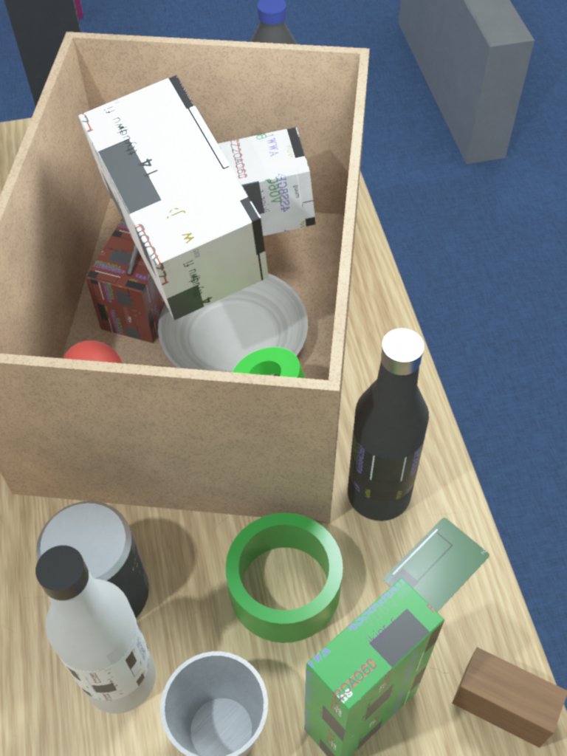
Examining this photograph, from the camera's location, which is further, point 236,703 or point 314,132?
point 314,132

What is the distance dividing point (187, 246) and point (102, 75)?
1.037 ft

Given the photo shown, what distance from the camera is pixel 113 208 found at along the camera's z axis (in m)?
1.055

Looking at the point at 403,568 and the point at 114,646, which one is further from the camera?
the point at 403,568

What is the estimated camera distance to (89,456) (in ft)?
2.521

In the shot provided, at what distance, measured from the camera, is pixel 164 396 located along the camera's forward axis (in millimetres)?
676

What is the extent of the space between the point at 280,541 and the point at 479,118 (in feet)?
5.447

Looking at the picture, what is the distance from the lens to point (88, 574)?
57.2cm

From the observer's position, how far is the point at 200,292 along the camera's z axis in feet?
2.520

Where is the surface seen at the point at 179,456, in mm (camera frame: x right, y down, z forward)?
(-87, 66, 751)

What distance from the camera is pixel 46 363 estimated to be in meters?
0.661

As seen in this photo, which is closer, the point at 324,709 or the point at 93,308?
the point at 324,709

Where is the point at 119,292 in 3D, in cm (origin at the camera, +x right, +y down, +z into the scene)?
(-16.2, -8.4, 88.6)

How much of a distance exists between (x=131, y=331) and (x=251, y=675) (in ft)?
1.310

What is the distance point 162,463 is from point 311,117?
40.6cm

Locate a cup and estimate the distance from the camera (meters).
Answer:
(214, 706), 0.731 meters

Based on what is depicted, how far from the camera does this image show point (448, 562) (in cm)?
80.2

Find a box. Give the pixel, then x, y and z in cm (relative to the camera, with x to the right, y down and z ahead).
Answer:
(369,669), at (5.5, 18.7, 57.6)

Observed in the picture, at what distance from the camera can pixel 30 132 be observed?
807 mm
